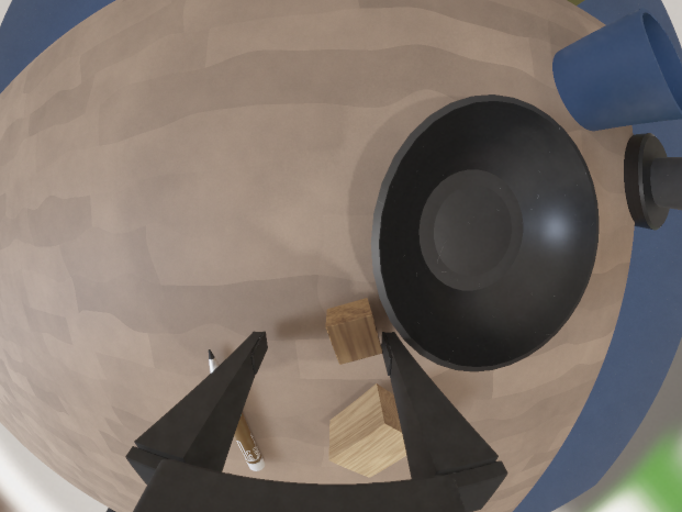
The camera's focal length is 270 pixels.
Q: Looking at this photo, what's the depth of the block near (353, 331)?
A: around 13.1 centimetres
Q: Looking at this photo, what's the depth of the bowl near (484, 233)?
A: around 14.2 centimetres
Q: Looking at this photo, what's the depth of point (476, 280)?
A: around 14.7 centimetres
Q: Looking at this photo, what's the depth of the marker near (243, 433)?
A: around 16.1 centimetres
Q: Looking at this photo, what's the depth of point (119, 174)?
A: around 13.4 centimetres
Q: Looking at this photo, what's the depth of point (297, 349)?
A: around 15.9 centimetres
